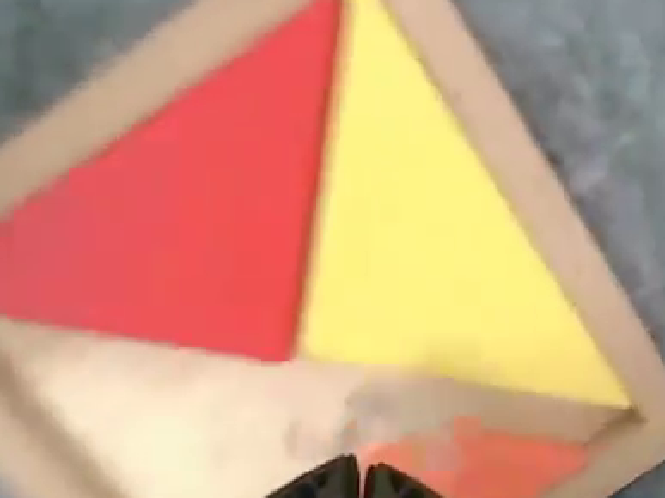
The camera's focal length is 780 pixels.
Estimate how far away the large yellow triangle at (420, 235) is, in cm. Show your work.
True span ≈ 4.3 cm
Edges: (304, 308), (498, 187)
Apparent span = √((498 − 304)² + (308 − 187)²) = 229 px
Distance = focal length × true span / apparent span = 780 × 4.3 / 229 = 14.6 cm
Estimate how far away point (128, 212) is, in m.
0.14
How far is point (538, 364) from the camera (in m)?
0.16
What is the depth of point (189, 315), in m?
0.15
